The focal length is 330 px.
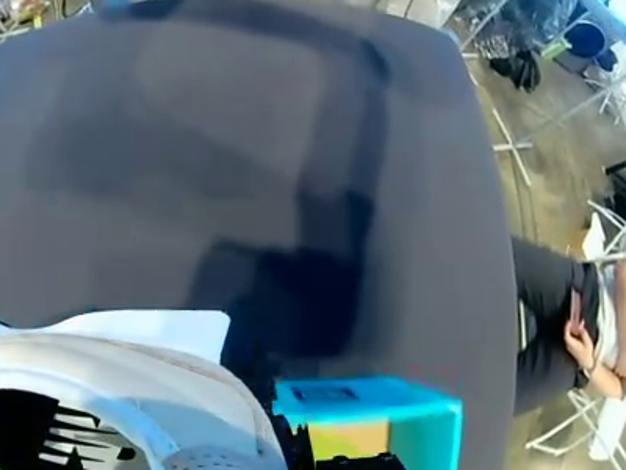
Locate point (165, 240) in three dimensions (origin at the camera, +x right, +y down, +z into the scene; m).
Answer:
(-0.171, 0.002, 0.358)

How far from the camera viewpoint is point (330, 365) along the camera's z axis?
0.36 m

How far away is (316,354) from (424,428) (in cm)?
15.0

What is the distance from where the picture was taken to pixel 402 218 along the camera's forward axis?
0.43m

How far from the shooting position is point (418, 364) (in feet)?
1.27

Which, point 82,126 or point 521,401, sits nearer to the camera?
point 82,126

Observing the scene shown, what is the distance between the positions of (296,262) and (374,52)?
1.305 ft

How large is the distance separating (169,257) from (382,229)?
264 mm

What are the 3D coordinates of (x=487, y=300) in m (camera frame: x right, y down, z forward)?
(0.261, 0.084, 0.436)

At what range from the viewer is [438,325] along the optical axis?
1.337 feet

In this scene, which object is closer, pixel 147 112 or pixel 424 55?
pixel 147 112

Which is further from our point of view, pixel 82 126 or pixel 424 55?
pixel 424 55

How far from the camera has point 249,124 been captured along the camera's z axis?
1.376 feet

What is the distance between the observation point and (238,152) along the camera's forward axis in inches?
15.97

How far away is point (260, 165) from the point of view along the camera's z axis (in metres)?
0.41

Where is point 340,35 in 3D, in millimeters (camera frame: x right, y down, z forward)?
(55, -353, 504)

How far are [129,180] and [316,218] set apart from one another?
0.788 ft

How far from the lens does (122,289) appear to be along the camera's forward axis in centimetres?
33.3

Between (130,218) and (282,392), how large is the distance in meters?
0.27

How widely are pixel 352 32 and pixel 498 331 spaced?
1.794ft

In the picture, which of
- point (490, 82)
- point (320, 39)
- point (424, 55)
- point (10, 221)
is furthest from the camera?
point (490, 82)

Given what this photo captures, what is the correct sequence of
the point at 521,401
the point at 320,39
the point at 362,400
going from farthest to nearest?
the point at 521,401 → the point at 320,39 → the point at 362,400

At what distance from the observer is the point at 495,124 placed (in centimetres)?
165.4
